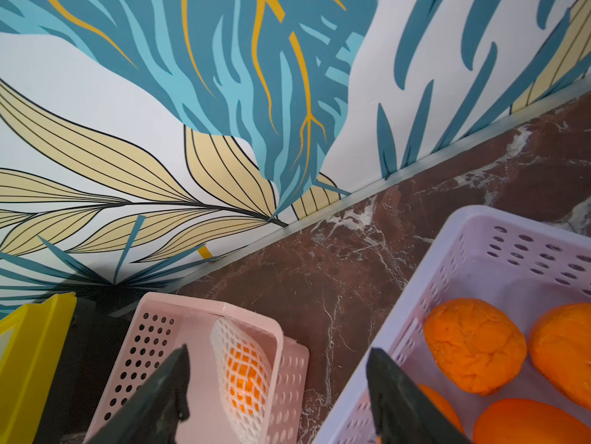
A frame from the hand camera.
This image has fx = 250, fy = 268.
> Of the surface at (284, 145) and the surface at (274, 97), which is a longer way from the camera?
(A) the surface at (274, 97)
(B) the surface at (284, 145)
(B) the surface at (284, 145)
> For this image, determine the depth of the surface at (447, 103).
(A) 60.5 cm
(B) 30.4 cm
(B) 30.4 cm
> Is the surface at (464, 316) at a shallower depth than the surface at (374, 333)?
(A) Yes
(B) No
(A) Yes
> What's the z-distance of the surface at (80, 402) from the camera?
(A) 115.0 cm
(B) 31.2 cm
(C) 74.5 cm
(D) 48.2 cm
(B) 31.2 cm
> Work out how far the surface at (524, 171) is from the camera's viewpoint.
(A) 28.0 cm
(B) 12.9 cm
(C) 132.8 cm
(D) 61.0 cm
(A) 28.0 cm
